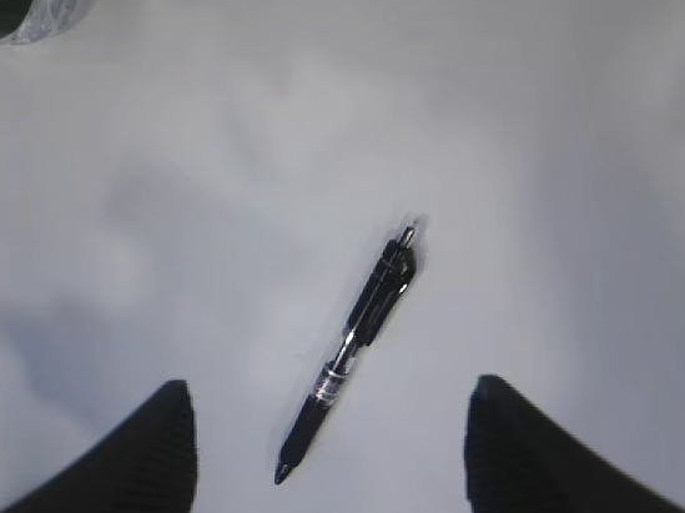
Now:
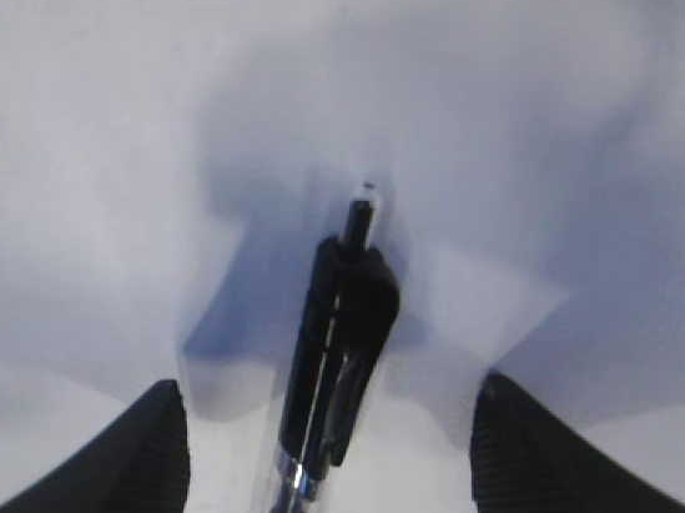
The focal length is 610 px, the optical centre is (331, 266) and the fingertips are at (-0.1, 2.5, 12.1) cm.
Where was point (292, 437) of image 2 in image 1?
[353, 318]
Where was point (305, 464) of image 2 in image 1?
[355, 333]
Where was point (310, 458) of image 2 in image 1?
[358, 332]
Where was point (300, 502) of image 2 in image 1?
[347, 354]
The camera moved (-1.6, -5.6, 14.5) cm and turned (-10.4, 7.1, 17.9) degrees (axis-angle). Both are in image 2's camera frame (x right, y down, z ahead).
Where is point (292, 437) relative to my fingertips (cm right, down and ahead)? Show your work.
In image 1: (353, 318)
Lens distortion: small
Corrected for the turn = (353, 318) rotated by (10.4, -7.1, -17.9) degrees = (276, 211)
Parallax in y = 211 − 437 = -226 px
Pixels from centre = 211 − 266 = -55 px
Depth = (focal length × move down − pixels from centre × move ahead) / parallax = (610 × (-5.6) − (-55) × 14.5) / (-226) = (-3416 − (-797.5)) / (-226) = -2618.5 / (-226) = 11.6 cm
Right of the camera = (x − centre x) × depth / focal length = (292 − 331) × 11.6 / 610 = -0.7 cm
Down from the camera = (y − centre y) × depth / focal length = (437 − 266) × 11.6 / 610 = 3.3 cm
From the fingertips = (right, down, depth) − fingertips = (-0.7, 3.3, 11.6) − (-0.1, 2.5, 12.1) = (-0.6, 0.8, -0.5) cm
Between the fingers? yes
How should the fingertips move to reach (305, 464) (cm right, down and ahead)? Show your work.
In image 1: (355, 333)
Lens distortion: small
Corrected for the turn = (355, 333) rotated by (10.4, -7.1, -17.9) degrees = (283, 225)
Parallax in y = 225 − 464 = -239 px
Pixels from centre = 225 − 266 = -41 px
Depth = (focal length × move down − pixels from centre × move ahead) / parallax = (610 × (-5.6) − (-41) × 14.5) / (-239) = (-3416 − (-594.5)) / (-239) = -2821.5 / (-239) = 11.8 cm
Right of the camera = (x − centre x) × depth / focal length = (305 − 331) × 11.8 / 610 = -0.5 cm
Down from the camera = (y − centre y) × depth / focal length = (464 − 266) × 11.8 / 610 = 3.8 cm
From the fingertips = (right, down, depth) − fingertips = (-0.5, 3.8, 11.8) − (-0.1, 2.5, 12.1) = (-0.4, 1.3, -0.3) cm
Between the fingers? maybe
